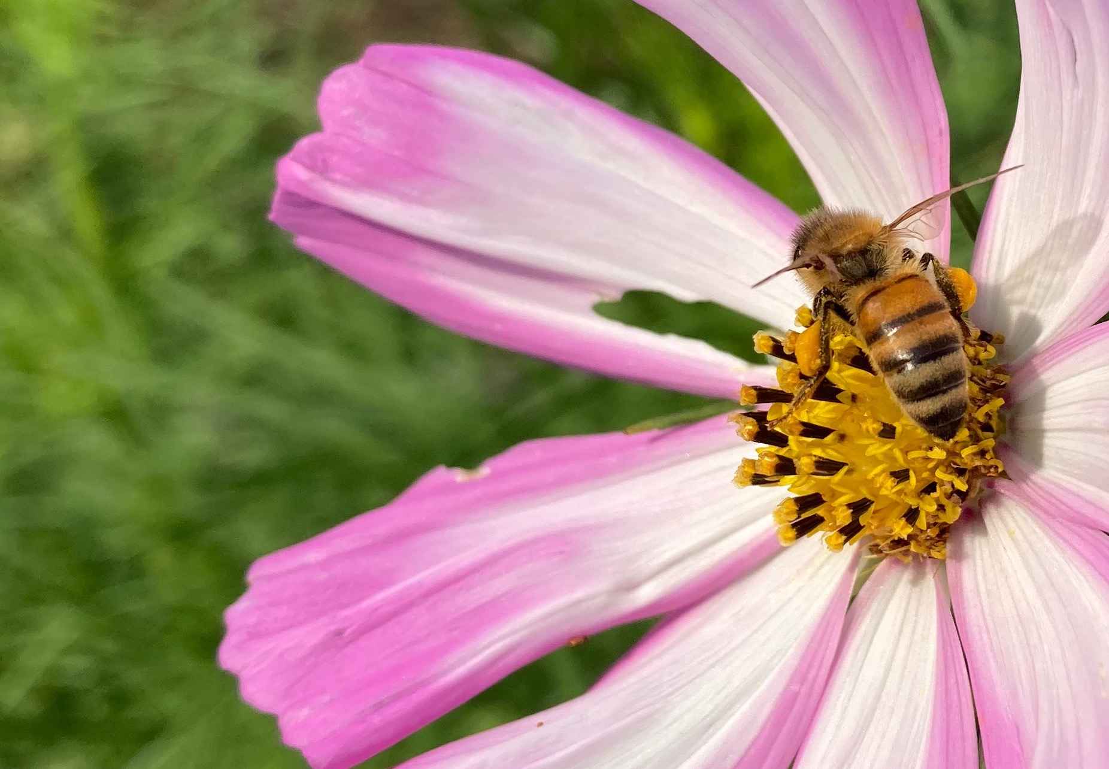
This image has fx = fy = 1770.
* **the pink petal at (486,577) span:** 3.0 cm.
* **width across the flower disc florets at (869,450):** 1.4 cm.
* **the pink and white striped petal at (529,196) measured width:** 1.4 cm.
